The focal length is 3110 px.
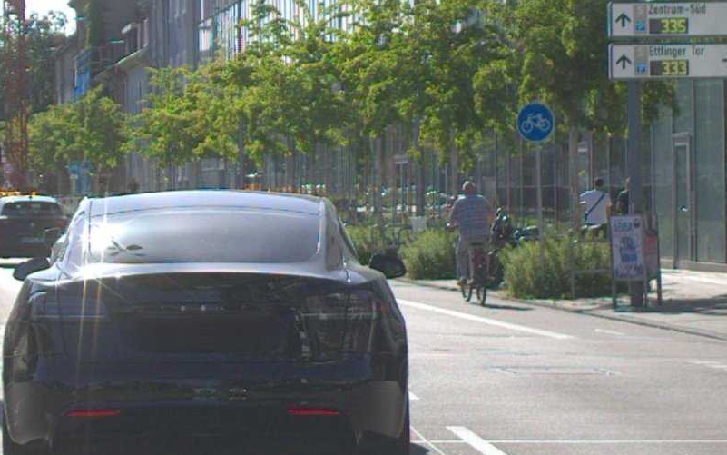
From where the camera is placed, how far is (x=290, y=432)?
1395 cm

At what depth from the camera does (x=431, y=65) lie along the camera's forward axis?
57621mm

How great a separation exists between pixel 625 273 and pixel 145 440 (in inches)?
1303

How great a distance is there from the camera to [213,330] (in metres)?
14.0

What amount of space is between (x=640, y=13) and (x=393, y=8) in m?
25.6

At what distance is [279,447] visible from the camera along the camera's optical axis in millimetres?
14007

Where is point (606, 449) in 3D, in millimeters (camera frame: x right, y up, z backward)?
(1379, -1247, -17755)

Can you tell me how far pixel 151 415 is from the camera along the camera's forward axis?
45.8 feet

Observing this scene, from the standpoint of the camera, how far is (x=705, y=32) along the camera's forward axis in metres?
42.4

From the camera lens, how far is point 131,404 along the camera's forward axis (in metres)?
13.9

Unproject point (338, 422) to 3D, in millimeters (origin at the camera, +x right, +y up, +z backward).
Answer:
(-117, -873, -14045)

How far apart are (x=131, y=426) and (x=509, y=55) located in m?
43.7

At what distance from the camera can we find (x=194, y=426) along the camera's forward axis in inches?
547

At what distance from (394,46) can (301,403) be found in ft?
175

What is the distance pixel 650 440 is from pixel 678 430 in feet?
2.39

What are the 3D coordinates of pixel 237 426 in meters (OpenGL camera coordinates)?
(-0.57, -0.89, -13.94)

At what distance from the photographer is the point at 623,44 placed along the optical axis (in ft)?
153
